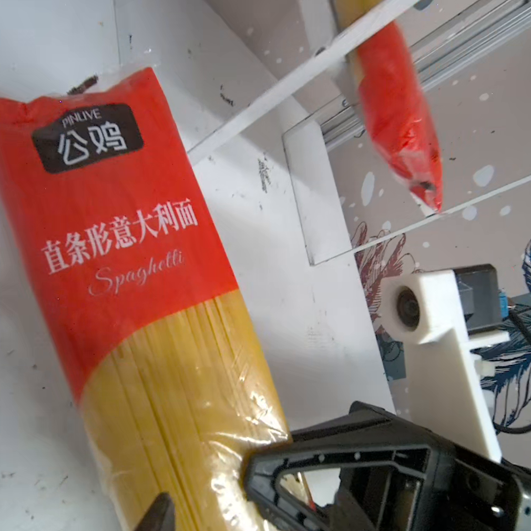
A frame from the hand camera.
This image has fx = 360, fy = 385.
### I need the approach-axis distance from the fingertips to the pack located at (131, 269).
About 0.077m, forward only.

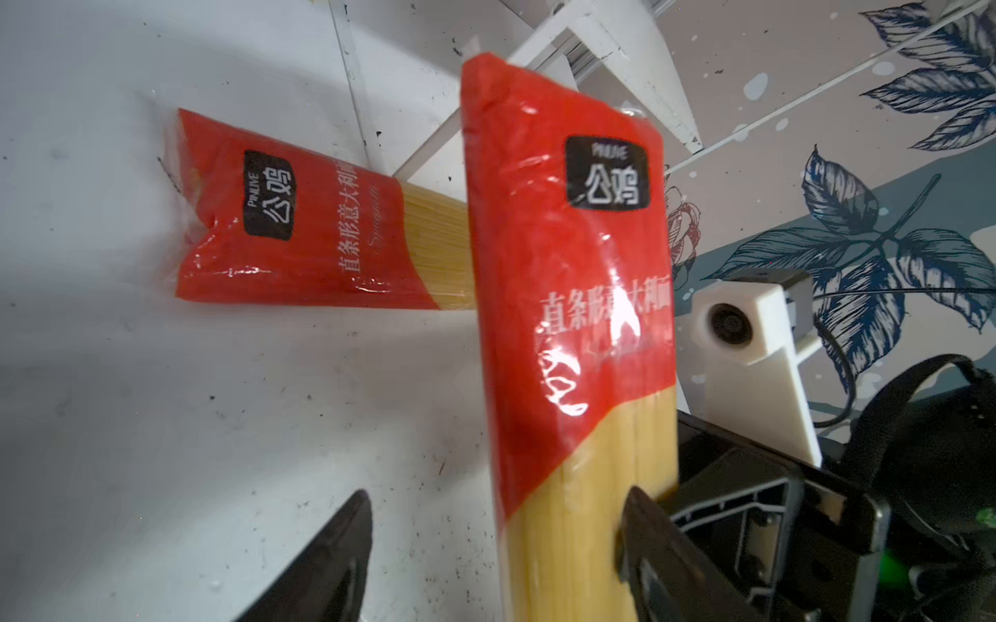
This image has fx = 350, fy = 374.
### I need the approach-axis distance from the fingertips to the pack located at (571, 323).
About 0.019m, forward only.

